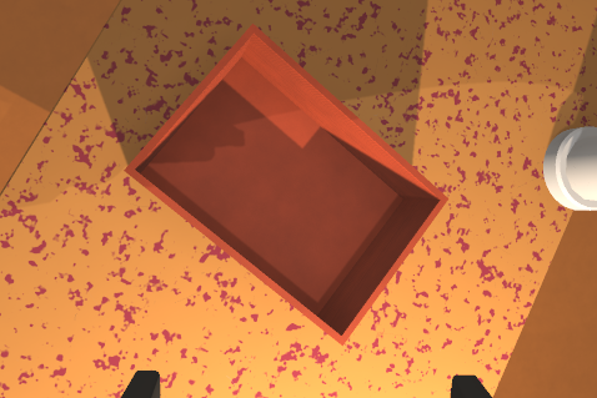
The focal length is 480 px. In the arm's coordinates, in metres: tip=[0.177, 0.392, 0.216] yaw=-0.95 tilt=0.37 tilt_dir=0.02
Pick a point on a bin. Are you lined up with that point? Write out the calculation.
Bin: at (290, 184)
Spot straight below the gripper: (212, 256)
Offset right in the picture ≈ 0.072 m
Offset up in the picture ≈ 0.068 m
Picture right, in the arm's axes = (cos(yaw), sin(yaw)) = (cos(-0.95), sin(-0.95)) = (0.582, -0.813)
Picture up, in the arm's axes = (-sin(yaw), cos(yaw)) = (0.813, 0.582)
Move = offset right × picture right + offset up × picture up = 0.072 × (0.582, -0.813) + 0.068 × (0.813, 0.582) = (0.097, -0.019) m
Goal = tip + move = (0.177, 0.392) + (0.097, -0.019) = (0.274, 0.373) m
Distance to move = √(0.097² + (-0.019)²) = 0.099 m
Lined up (within 0.02 m)? 0.099 ≥ 0.02, so no
